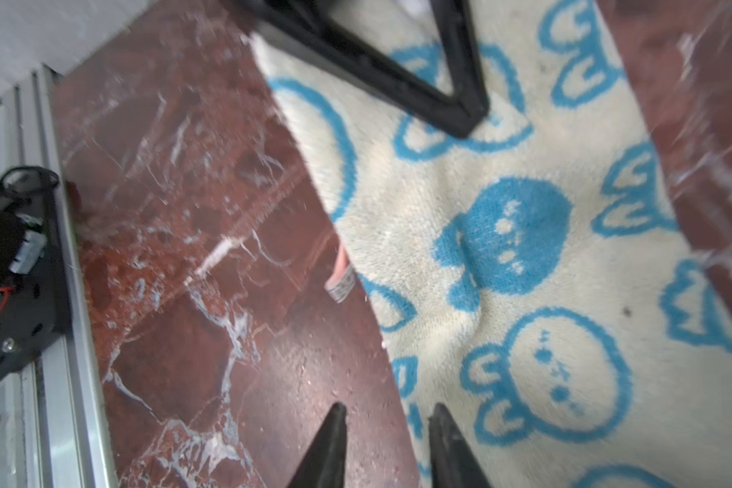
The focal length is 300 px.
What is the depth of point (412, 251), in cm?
10.7
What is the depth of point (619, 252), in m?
0.118
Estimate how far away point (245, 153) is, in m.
0.248
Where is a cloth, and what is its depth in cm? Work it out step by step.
Position in the image: (554, 317)
Edge pixels: (381, 329), (673, 216)
Size in the image = sqrt((673 - 381)**2 + (329 - 216)**2) = 313 px
Real size ~ 12.7 cm
Depth = focal length * real size / size in the image = 300 * 12.7 / 313 = 12.2 cm
